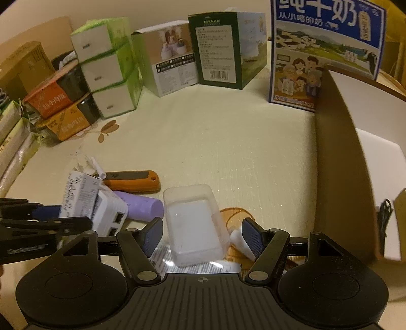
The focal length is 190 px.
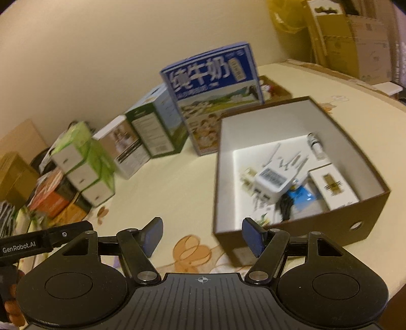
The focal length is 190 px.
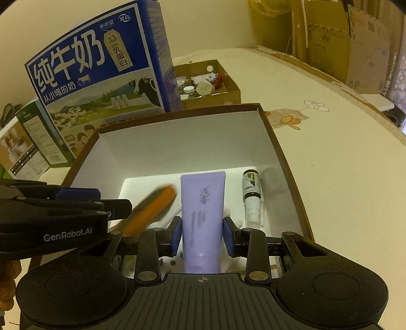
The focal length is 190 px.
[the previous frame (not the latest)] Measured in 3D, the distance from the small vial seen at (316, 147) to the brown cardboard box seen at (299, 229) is 0.291 metres.
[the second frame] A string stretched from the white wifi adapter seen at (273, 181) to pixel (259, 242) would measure 0.247 metres.
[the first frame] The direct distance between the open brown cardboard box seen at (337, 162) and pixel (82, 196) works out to 0.272 metres.
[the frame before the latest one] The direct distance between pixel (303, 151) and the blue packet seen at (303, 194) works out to 0.149 metres.
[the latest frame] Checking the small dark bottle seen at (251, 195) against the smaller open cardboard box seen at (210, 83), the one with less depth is the small dark bottle.
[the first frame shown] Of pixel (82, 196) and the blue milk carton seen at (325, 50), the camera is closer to pixel (82, 196).
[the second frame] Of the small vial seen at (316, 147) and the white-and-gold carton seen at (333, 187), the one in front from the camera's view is the white-and-gold carton.
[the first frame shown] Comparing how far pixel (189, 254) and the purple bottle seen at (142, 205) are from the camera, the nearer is pixel (189, 254).
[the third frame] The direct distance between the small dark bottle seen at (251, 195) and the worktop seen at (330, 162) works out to 0.188 metres.
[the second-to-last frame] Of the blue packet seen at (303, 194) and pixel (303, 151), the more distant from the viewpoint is pixel (303, 151).
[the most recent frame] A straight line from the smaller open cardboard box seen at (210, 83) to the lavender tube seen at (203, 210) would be 0.467 metres long.
